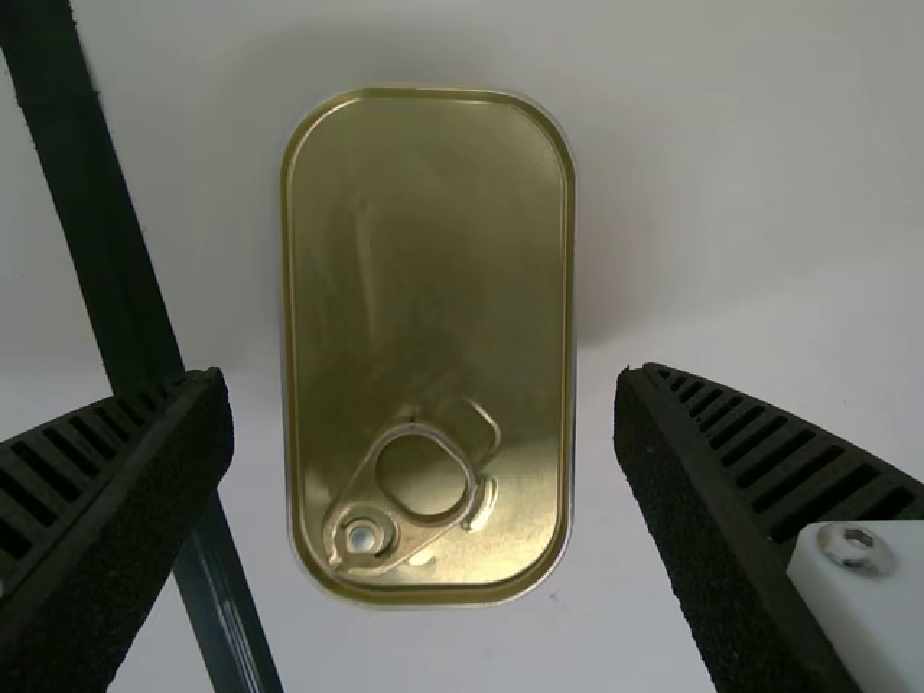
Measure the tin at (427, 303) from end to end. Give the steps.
Physical size ≈ 10.1 cm
Edge pixels: (427, 88), (427, 605)
Size in pixels = 605 - 88 = 517 px
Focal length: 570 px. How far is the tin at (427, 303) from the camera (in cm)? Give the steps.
Depth = focal length × physical size / size in pixels = 570 × 10.1 / 517 = 11.1 cm
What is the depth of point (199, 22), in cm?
14.4
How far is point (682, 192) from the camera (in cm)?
15.9
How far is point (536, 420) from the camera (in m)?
0.113
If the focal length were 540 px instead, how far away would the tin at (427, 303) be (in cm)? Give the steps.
Depth = focal length × physical size / size in pixels = 540 × 10.1 / 517 = 10.5 cm
